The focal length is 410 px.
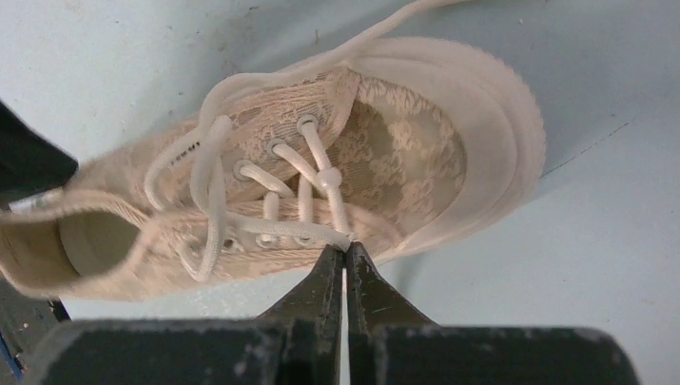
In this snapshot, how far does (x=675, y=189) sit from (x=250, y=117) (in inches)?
7.48

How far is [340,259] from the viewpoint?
12.3cm

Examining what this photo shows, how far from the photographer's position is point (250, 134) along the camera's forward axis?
0.543 ft

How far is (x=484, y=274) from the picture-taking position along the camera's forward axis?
0.21m

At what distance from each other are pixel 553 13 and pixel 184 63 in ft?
0.62

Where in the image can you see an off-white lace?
[287,226]

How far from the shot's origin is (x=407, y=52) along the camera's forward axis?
157mm

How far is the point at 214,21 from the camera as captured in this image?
221 millimetres

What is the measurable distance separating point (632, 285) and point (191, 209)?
0.20m

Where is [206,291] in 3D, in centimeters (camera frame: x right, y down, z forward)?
(-8.2, 6.1, 25.3)

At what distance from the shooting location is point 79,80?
0.816 ft

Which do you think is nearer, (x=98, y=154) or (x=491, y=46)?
(x=491, y=46)

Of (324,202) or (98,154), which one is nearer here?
(324,202)

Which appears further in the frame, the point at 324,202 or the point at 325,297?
the point at 324,202

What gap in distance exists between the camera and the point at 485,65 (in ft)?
0.52

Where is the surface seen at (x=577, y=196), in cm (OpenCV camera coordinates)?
(11.3, 0.2, 19.1)

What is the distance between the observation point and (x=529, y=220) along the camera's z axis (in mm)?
198

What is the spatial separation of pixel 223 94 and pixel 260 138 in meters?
0.02
